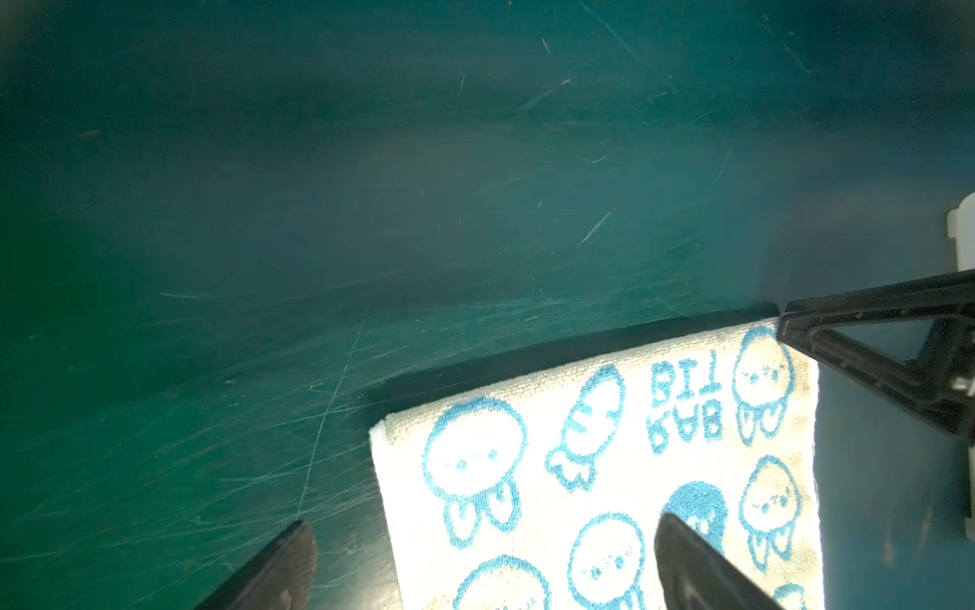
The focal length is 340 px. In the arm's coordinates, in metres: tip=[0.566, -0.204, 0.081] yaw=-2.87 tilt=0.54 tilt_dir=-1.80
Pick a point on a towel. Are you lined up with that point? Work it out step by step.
Towel: at (533, 473)
Going straight down, the gripper lands at: (440, 437)
Offset right in the picture ~ 0.046 m
Offset up in the picture ~ -0.020 m
Picture right, in the arm's axes = (cos(yaw), sin(yaw)) = (cos(-2.87), sin(-2.87)) = (-0.963, -0.268)
Picture up, in the arm's axes = (-sin(yaw), cos(yaw)) = (0.268, -0.963)
Move = offset right * picture right + offset up * picture up = 0.046 * (-0.963, -0.268) + (-0.020) * (0.268, -0.963) = (-0.050, 0.007) m
Target = tip + move = (0.566, -0.204) + (-0.050, 0.007) = (0.516, -0.197) m
Length of the move = sqrt((-0.050)**2 + 0.007**2) = 0.050 m
Lined up (within 0.02 m)? 0.050 >= 0.02, so no
